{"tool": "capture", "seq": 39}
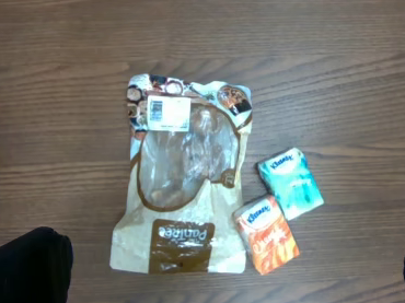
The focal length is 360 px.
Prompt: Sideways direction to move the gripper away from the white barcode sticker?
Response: Right

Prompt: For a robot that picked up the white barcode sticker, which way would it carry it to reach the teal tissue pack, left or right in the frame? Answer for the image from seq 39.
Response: Right

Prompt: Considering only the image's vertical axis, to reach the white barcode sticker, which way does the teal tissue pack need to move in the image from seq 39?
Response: Up

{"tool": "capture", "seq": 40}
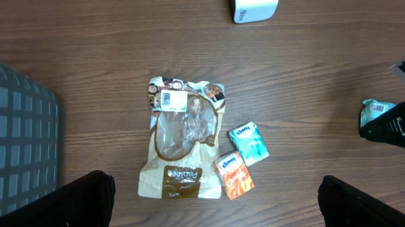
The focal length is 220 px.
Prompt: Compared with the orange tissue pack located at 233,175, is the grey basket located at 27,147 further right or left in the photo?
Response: Left

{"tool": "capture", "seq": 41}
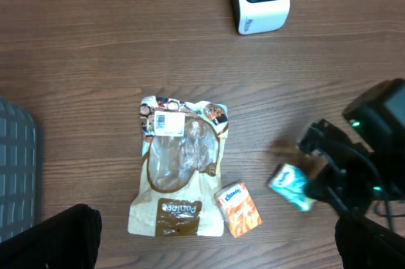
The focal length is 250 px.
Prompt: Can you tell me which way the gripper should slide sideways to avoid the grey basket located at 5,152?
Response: Right

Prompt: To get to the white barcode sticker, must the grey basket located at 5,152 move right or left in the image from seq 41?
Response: Right

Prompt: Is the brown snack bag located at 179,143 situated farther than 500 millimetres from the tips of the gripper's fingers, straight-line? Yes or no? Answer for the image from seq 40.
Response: No

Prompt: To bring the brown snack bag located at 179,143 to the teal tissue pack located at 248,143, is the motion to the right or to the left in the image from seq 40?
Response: Right

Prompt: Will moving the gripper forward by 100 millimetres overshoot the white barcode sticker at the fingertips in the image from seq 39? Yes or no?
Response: No

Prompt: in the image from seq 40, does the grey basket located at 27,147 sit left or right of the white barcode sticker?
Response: Left

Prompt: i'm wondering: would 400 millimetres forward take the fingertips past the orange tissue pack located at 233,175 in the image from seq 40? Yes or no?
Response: Yes

